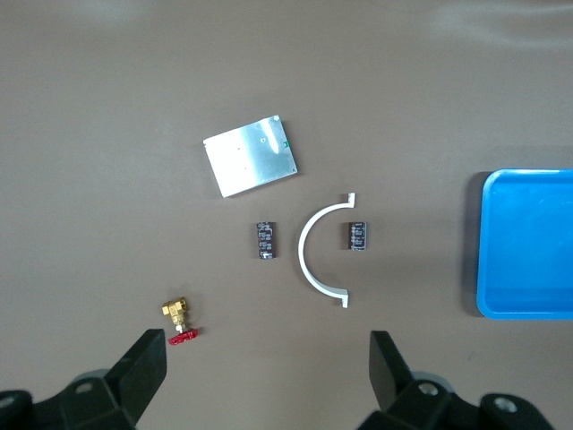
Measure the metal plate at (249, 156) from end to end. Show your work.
Physical size ≈ 13.0 cm
Edge pixels: (213, 169), (288, 143)
Size in pixels = √((288 − 213)² + (169 − 143)²) = 79 px
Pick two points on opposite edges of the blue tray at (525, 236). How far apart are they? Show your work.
Physical size ≈ 25.8 cm
Edge pixels: (525, 170), (525, 318)
Size in pixels = 318 − 170 = 148 px
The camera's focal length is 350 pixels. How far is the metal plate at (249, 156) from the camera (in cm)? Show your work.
Distance = focal length × physical size ÷ size in pixels = 350 × 13.0 ÷ 79 = 57.6 cm
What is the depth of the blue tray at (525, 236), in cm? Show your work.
Distance = focal length × physical size ÷ size in pixels = 350 × 25.8 ÷ 148 = 61.0 cm
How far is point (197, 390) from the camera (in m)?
0.636
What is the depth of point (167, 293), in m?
0.620
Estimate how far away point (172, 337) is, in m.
0.628
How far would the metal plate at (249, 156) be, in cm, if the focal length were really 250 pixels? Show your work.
Distance = focal length × physical size ÷ size in pixels = 250 × 13.0 ÷ 79 = 41.1 cm
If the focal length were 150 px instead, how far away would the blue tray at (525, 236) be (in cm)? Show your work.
Distance = focal length × physical size ÷ size in pixels = 150 × 25.8 ÷ 148 = 26.1 cm
